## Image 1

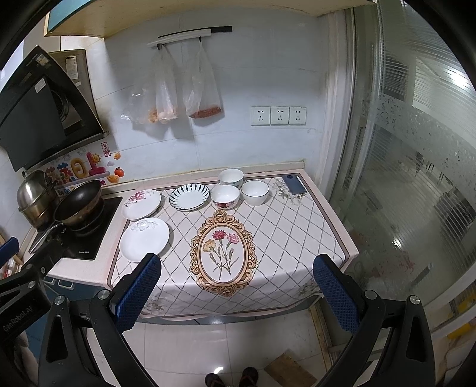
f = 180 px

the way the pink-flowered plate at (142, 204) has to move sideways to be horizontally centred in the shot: right.
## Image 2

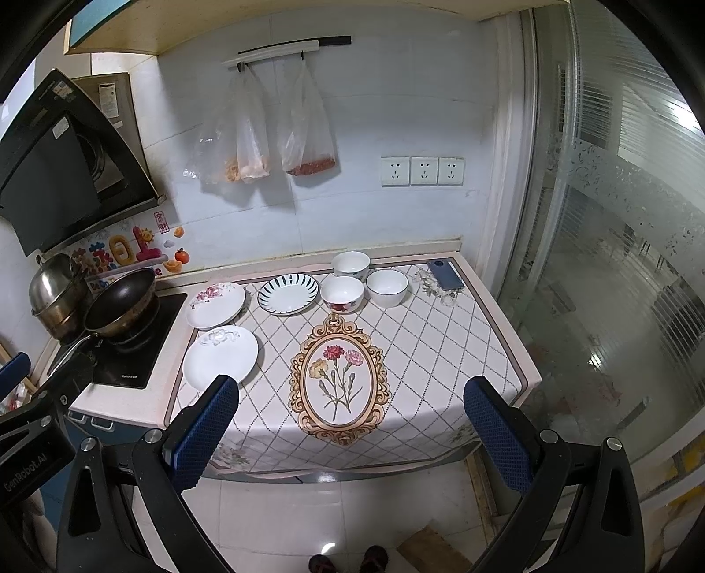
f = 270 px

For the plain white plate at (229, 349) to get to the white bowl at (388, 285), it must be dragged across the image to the right.
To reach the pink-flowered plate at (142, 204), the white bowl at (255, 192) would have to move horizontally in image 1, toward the left.
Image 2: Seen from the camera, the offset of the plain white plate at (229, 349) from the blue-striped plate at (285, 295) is 12.2 cm to the left, 14.2 cm down and 14.6 cm back.
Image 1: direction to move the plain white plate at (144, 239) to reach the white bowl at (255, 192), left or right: right
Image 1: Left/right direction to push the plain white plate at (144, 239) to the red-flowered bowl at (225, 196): right.
